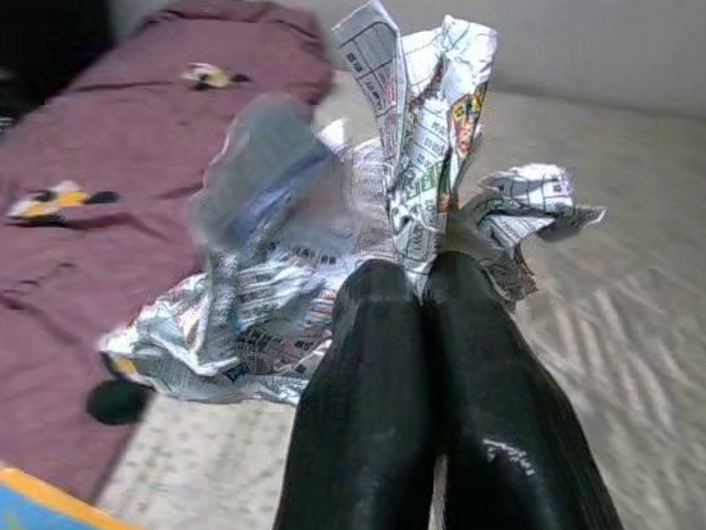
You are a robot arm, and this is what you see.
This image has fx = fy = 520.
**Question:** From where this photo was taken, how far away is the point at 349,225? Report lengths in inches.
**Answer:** Its depth is about 4.7 in.

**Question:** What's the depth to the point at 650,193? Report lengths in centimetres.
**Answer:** It's roughly 88.4 cm from the lens.

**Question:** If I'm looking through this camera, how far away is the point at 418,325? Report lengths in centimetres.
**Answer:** Looks like 7.3 cm.

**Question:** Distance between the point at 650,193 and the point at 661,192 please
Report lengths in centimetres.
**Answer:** Roughly 2.6 cm.

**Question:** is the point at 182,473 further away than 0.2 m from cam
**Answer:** Yes

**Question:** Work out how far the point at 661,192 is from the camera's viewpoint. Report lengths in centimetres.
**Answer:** 89.1 cm, roughly.

